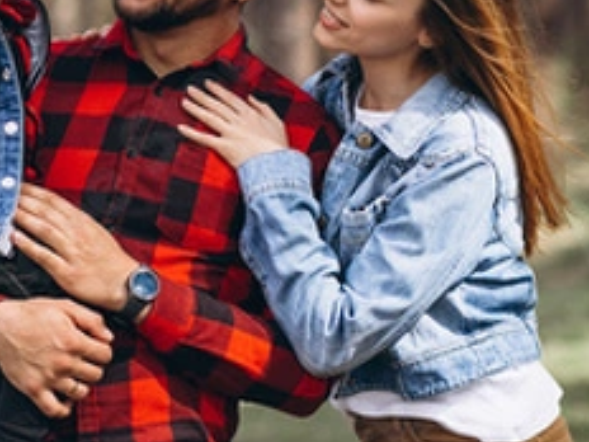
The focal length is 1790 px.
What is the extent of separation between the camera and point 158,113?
327 cm

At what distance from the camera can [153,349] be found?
317 cm

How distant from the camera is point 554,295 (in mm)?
16002

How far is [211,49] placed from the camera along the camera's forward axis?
11.0ft

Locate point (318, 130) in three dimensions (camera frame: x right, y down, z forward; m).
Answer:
(0.05, -0.17, 3.44)

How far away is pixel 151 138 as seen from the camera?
3241 mm

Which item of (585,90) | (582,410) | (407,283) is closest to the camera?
(407,283)

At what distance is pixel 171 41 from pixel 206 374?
63 cm

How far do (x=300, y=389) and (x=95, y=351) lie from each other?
15.8 inches

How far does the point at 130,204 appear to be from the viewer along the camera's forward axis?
3.22m

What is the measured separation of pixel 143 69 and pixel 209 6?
0.18 metres

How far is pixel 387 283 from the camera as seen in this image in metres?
3.09

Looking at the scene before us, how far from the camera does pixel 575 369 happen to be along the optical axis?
39.6 feet

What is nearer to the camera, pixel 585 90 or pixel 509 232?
pixel 509 232

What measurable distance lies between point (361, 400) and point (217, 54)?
0.70 meters

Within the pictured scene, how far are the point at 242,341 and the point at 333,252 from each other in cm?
24

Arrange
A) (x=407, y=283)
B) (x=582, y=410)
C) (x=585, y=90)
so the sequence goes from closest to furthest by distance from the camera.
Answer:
(x=407, y=283) < (x=582, y=410) < (x=585, y=90)

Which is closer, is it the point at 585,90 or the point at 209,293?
the point at 209,293

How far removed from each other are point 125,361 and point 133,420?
0.11m

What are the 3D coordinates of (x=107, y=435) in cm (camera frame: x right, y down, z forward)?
(-33, 38, 315)

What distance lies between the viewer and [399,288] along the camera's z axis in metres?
3.09

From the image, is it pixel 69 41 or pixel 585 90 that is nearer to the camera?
pixel 69 41

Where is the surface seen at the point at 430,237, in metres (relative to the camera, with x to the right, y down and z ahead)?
(0.24, 0.03, 3.13)
